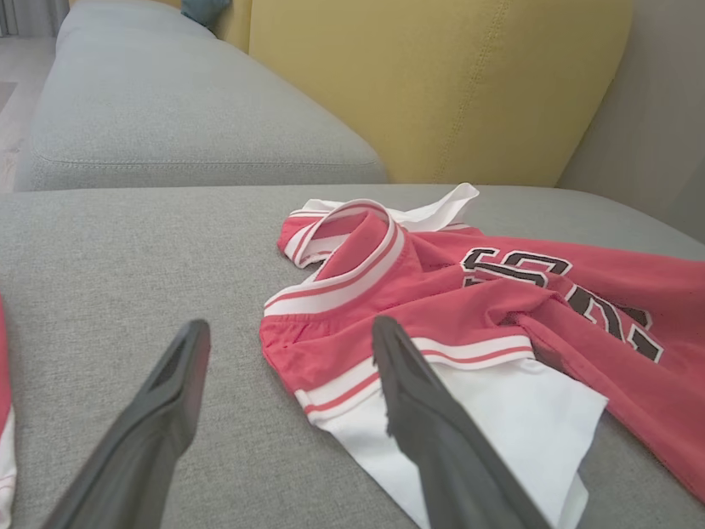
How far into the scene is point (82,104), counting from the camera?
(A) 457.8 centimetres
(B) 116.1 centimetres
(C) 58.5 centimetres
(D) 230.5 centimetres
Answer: C
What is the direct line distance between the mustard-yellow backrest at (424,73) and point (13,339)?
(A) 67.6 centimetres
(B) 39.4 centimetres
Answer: A
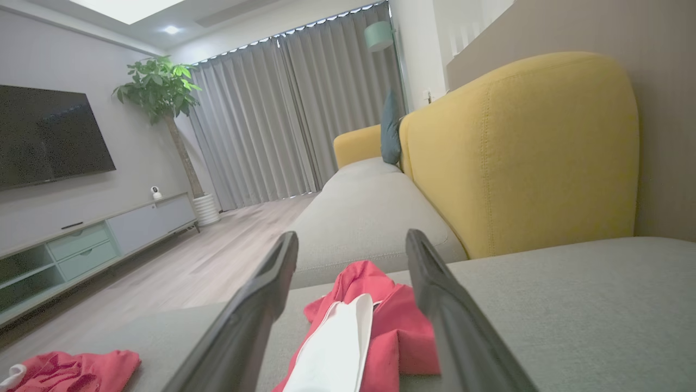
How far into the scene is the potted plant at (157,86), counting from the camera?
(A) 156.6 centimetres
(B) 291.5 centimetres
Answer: B
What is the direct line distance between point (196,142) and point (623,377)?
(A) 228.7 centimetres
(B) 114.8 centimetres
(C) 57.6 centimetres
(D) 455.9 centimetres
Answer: D
